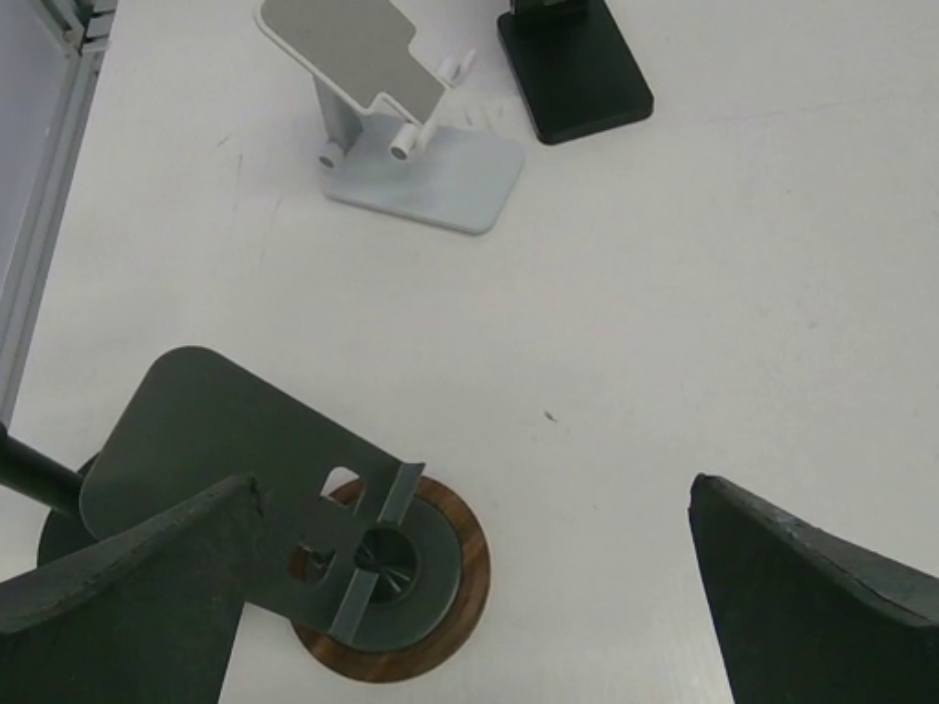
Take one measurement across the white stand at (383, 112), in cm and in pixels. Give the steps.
Physical size: about 15.4 cm
Endpoints: (257, 19), (506, 202)
Size in pixels = sqrt((506 - 257)^2 + (202 - 19)^2) = 309 px
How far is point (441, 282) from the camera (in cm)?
39.0
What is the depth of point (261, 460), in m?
0.24
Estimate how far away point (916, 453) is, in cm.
31.3
